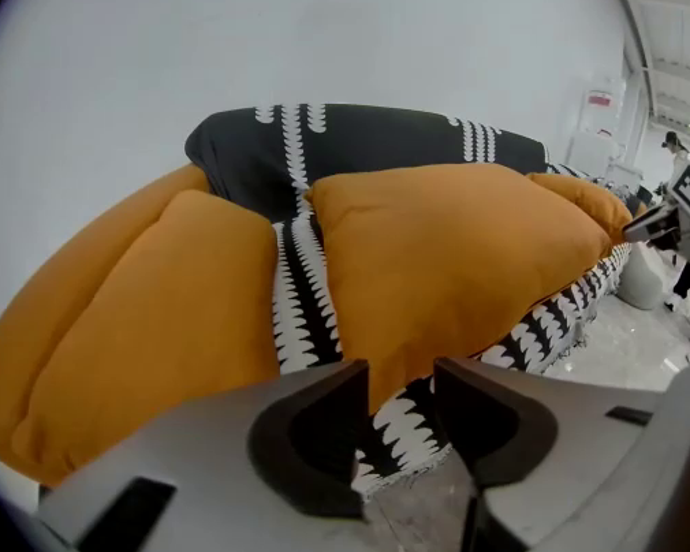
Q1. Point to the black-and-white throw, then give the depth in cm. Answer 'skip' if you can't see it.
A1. [301, 313], 25.5 cm

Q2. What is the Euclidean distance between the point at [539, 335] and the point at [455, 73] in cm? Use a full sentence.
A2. distance from the point at [539, 335] to the point at [455, 73] is roughly 83.8 cm

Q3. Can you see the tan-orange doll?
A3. No.

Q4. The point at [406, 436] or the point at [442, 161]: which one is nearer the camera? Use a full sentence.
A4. Looking at the point at [406, 436] and the point at [442, 161], what sits nearer the lens is the point at [406, 436].

